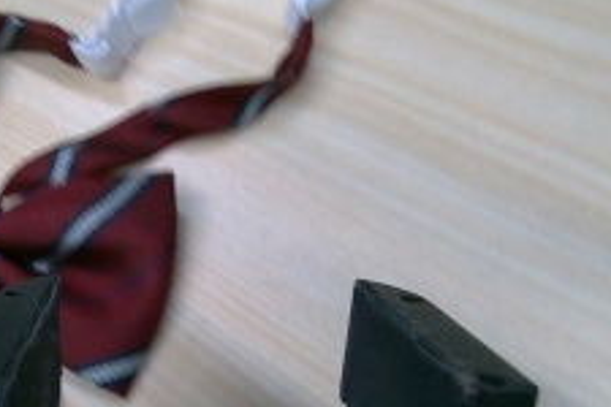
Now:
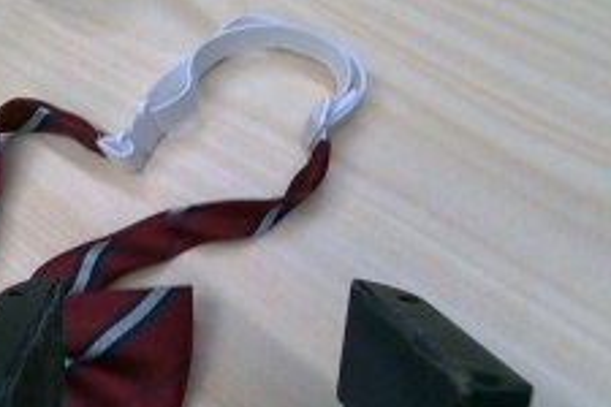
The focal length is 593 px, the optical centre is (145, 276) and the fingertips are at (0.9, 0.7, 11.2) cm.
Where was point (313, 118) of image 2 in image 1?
[294, 2]
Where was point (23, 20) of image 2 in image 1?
out of view
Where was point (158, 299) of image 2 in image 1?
[139, 187]
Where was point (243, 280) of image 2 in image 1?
[229, 171]
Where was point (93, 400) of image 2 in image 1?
[71, 298]
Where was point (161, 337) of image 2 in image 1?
[142, 223]
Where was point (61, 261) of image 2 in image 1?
[34, 166]
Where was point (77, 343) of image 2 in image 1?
[51, 236]
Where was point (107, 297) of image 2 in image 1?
[84, 187]
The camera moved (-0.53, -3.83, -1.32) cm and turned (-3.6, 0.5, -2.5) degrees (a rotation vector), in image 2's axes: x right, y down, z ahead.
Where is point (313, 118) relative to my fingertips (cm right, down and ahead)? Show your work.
In image 1: (294, 2)
Lens distortion: small
Corrected for the turn = (294, 2) rotated by (3.6, -0.5, 2.5) degrees = (306, -37)
Shift in y = -37 − 118 = -155 px
Pixels from centre = -37 − 276 = -313 px
Depth = (focal length × move down − pixels from centre × move ahead) ÷ shift = (593 × (-3.83) − (-313) × (-1.32)) ÷ (-155) = (-2271.19 − 413.16) ÷ (-155) = -2684.35 ÷ (-155) = 17.3 cm
Right of the camera = (x − centre x) × depth ÷ focal length = (313 − 145) × 17.3 ÷ 593 = 4.9 cm
Down from the camera = (y − centre y) × depth ÷ focal length = (118 − 276) × 17.3 ÷ 593 = -4.6 cm
Offset = (right, down, depth) − fingertips = (4.9, -4.6, 17.3) − (0.9, 0.7, 11.2) = (4.0, -5.3, 6.1) cm
Would the fingertips close on that exact spot? no
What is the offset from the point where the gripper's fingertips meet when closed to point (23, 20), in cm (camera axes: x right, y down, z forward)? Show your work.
In image 1: out of view, so can't triangulate
Depth by eye ≈ 21.7 cm
Right of the camera = (x − centre x) × depth ÷ focal length = (23 − 145) × 21.7 ÷ 593 = -4.5 cm
Down from the camera = (y − centre y) × depth ÷ focal length = (20 − 276) × 21.7 ÷ 593 = -9.4 cm
Offset = (right, down, depth) − fingertips = (-4.5, -9.4, 21.7) − (0.9, 0.7, 11.2) = (-5.4, -10.1, 10.5) cm
Would the fingertips close on that exact spot? no
